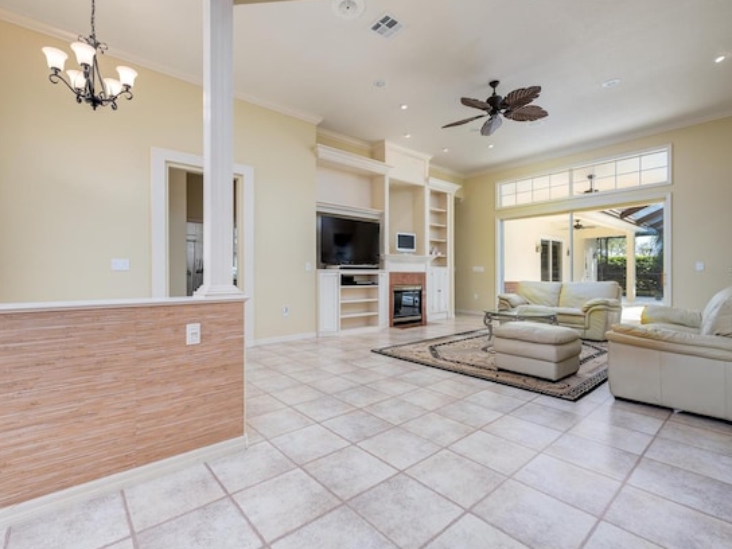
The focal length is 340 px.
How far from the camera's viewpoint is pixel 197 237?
6.50m

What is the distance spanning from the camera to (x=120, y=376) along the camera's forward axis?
1.66 metres

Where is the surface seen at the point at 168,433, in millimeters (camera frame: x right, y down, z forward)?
(-1083, 871, 1798)

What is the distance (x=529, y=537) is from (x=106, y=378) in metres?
2.03

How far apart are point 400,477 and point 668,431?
1.94 metres

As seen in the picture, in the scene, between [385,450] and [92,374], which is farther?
[385,450]

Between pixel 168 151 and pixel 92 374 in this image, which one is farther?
pixel 168 151

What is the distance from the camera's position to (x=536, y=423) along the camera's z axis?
8.19ft

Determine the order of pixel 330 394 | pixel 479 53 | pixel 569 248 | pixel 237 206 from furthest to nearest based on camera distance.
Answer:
pixel 569 248 > pixel 237 206 > pixel 479 53 > pixel 330 394

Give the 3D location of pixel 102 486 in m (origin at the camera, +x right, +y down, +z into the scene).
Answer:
(-1.29, 1.03, 1.59)

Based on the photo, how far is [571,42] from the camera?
369 centimetres

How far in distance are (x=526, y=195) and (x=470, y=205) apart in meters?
1.36

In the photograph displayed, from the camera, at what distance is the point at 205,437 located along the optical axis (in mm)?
1922

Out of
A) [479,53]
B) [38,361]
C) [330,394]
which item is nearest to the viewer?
[38,361]

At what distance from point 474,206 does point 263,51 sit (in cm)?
638

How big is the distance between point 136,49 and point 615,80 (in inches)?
224

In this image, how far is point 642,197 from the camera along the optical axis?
623 cm

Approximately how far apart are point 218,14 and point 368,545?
2.90 meters

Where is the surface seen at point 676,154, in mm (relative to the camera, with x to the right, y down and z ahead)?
(5109, -2000, 5941)

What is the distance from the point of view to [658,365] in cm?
276

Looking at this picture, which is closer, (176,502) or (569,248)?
(176,502)

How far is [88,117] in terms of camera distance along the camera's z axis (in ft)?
11.1

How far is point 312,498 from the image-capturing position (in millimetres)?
1614
